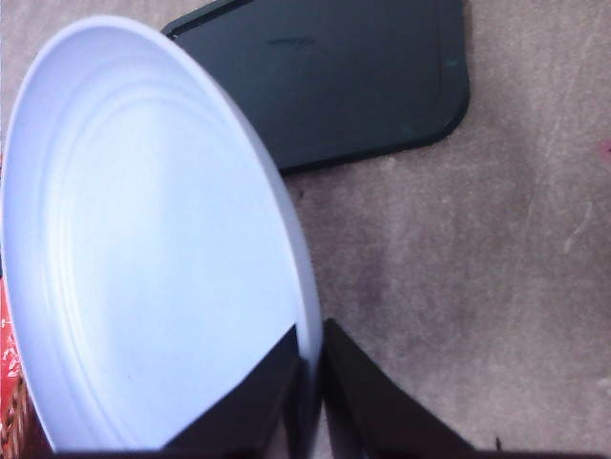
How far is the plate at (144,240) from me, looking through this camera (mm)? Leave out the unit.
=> 185
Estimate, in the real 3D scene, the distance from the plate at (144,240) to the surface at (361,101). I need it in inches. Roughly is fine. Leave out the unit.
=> 6
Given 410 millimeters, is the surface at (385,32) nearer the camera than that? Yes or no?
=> Yes
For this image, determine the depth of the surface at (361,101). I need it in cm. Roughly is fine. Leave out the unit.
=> 25
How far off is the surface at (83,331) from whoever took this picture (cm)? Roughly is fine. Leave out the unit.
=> 22
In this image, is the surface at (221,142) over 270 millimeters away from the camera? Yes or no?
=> No
